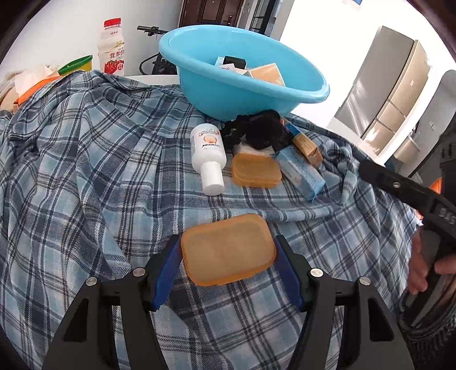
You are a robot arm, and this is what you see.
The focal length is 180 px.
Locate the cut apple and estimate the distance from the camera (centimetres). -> I can't spot any cut apple.
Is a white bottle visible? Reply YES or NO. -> YES.
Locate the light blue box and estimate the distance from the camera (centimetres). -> (299,173), 21 cm
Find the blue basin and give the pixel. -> (222,94)
